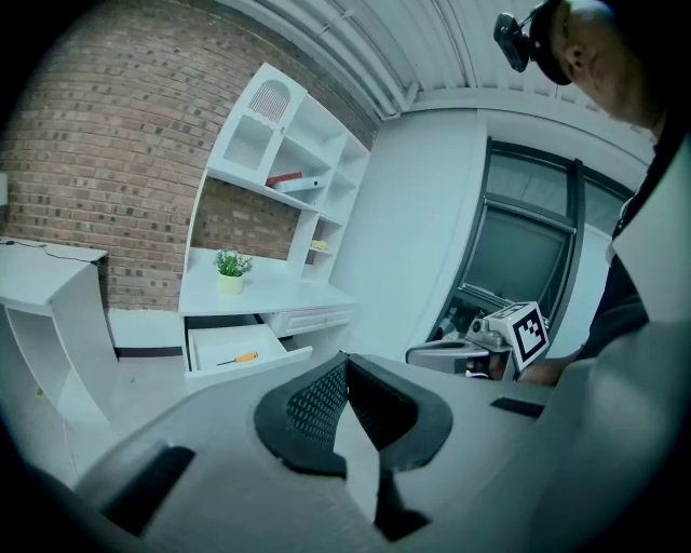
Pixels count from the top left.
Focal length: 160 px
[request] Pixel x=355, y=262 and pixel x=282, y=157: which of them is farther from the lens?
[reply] pixel x=355, y=262
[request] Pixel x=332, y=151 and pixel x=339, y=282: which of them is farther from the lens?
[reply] pixel x=339, y=282
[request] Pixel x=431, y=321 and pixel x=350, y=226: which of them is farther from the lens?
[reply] pixel x=350, y=226
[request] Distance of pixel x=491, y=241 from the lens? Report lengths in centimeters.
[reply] 110.5 cm
